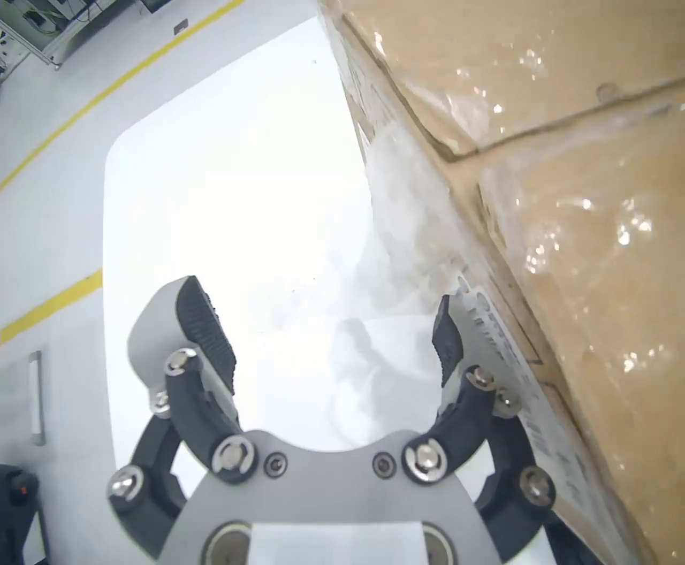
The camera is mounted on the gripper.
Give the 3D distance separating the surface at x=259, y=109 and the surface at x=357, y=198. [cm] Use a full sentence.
Measured point to point, the surface at x=259, y=109 and the surface at x=357, y=198 are 19.4 centimetres apart.
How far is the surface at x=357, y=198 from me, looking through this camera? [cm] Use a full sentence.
In camera coordinates, the surface at x=357, y=198 has a depth of 25.5 centimetres.
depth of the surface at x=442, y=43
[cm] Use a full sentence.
Along the camera's viewing axis, the surface at x=442, y=43 is 9.9 centimetres out.
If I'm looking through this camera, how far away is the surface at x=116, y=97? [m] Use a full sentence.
Measured from the camera, the surface at x=116, y=97 is 1.532 metres away.
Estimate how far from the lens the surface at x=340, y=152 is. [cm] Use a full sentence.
The surface at x=340, y=152 appears at a camera distance of 27.3 centimetres.
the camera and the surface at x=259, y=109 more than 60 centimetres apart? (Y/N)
N
